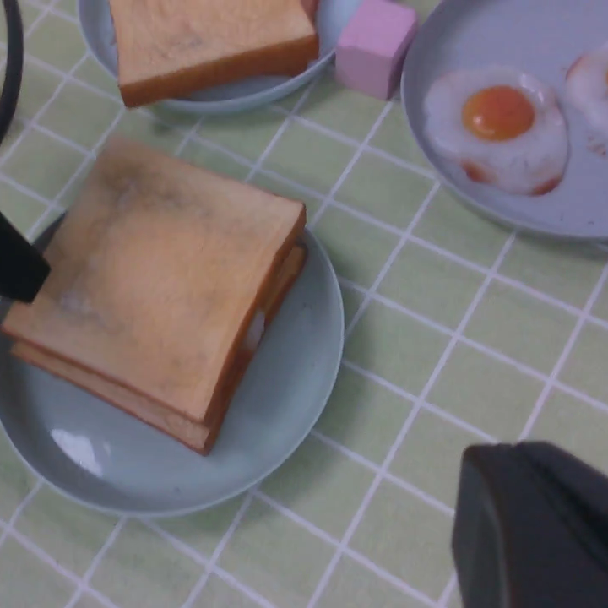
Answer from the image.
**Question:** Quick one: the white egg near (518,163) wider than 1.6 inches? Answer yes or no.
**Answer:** Yes

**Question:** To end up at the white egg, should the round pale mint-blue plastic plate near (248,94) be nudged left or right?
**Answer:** Right

